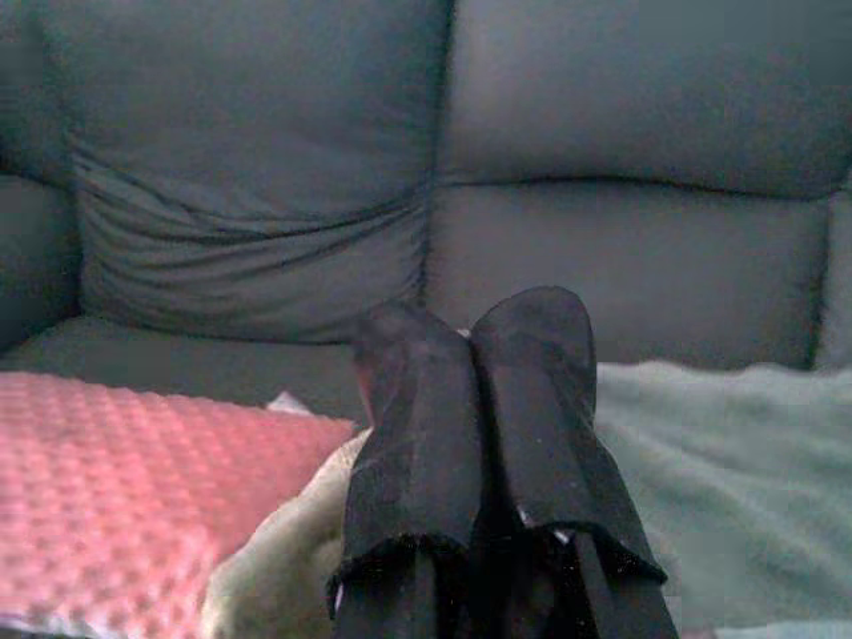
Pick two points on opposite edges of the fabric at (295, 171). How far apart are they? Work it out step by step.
Real size ~ 47.1 cm
Opposite edges: (75, 171), (431, 171)
Apparent size = 431 - 75 = 356 px
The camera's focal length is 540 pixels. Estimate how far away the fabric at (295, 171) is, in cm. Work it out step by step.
Depth = focal length * real size / apparent size = 540 * 47.1 / 356 = 71.4 cm
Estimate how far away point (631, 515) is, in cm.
6.3
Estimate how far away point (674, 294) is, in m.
0.693
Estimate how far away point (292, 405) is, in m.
0.573
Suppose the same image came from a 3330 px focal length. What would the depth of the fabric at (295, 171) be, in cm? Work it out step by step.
Depth = focal length * real size / apparent size = 3330 * 47.1 / 356 = 440.6 cm
